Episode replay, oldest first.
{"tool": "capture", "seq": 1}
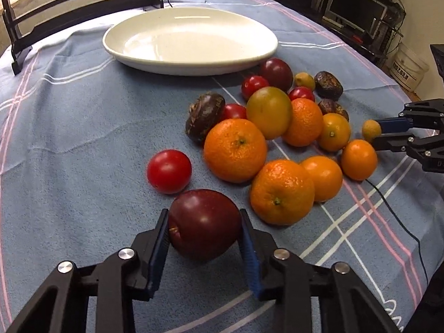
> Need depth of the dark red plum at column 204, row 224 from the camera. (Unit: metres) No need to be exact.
0.09
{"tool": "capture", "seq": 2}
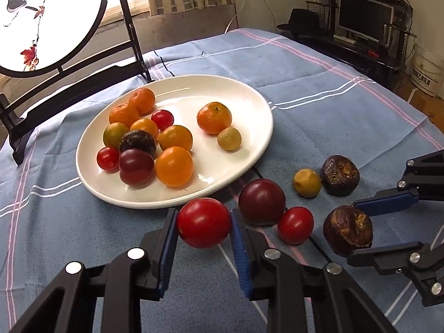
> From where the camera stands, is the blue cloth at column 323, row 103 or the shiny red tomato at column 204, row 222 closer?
shiny red tomato
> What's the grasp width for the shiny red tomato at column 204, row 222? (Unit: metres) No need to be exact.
0.03
